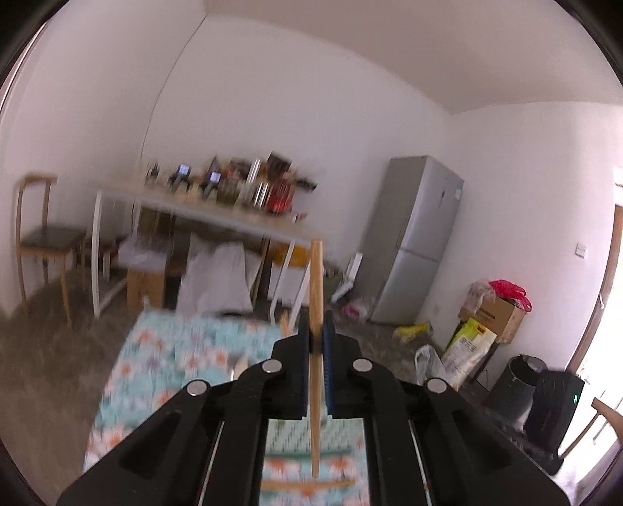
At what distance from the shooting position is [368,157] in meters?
2.268

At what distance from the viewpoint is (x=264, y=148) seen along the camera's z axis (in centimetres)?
199.1

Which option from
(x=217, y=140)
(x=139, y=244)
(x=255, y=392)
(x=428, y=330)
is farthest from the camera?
(x=428, y=330)

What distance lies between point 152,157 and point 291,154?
1.361m

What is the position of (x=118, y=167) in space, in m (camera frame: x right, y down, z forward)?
(-1.646, -0.810, 1.426)

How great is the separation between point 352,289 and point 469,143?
216.8 cm

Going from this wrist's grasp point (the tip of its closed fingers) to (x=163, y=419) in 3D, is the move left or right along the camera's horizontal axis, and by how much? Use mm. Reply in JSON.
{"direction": "left", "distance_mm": 44}

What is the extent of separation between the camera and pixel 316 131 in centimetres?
206.4

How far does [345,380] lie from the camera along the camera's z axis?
7.8cm

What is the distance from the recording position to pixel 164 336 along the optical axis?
1.431 feet

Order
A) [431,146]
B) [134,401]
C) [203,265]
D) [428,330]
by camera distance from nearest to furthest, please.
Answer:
[134,401] → [203,265] → [428,330] → [431,146]

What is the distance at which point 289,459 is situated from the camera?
0.274m

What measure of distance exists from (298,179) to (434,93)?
2079mm

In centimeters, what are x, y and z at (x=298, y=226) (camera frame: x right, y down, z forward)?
(-7.0, -19.8, 132.1)

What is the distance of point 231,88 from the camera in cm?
174.8

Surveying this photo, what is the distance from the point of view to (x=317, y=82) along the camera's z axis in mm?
1915

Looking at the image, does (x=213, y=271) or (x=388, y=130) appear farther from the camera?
(x=388, y=130)

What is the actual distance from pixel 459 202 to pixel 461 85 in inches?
53.86

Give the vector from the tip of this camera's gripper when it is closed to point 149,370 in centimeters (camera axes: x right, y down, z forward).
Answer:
(-29.5, 16.3, 20.2)

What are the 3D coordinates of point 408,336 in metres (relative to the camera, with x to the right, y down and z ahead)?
(0.846, 0.649, 1.895)

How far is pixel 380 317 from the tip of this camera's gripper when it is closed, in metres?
2.186

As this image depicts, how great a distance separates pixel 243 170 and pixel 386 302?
5.649ft

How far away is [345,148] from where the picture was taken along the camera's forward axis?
2184mm

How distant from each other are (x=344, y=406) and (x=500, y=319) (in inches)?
70.55

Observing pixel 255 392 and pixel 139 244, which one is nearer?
pixel 255 392

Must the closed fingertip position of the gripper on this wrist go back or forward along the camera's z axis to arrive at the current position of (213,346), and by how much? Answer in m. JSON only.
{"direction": "forward", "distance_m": 0.330}

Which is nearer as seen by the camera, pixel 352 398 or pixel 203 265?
pixel 352 398
